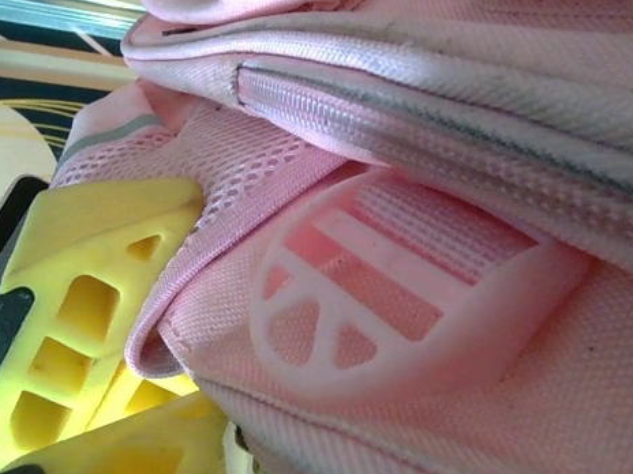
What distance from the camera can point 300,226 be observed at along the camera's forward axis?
3.39 inches

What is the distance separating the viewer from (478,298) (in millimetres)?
67

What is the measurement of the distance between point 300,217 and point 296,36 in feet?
0.105

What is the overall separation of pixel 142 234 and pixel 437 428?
0.063 meters

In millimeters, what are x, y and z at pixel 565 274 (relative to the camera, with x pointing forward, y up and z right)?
(69, -5, 31)

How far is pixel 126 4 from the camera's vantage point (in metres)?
0.617

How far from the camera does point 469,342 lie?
0.065m

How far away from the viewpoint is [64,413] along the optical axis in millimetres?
101

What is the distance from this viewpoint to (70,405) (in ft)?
0.329

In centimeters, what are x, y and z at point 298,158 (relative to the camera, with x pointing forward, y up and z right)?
(9.8, 1.4, -0.3)

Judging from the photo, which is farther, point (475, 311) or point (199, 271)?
point (199, 271)

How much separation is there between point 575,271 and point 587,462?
0.022m

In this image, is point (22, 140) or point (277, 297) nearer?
point (277, 297)

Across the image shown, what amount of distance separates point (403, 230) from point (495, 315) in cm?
1.7

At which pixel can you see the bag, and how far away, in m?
(517, 289), 0.068 m

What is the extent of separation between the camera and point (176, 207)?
102 mm

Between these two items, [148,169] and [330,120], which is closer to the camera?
[330,120]

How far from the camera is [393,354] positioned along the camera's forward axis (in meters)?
0.066
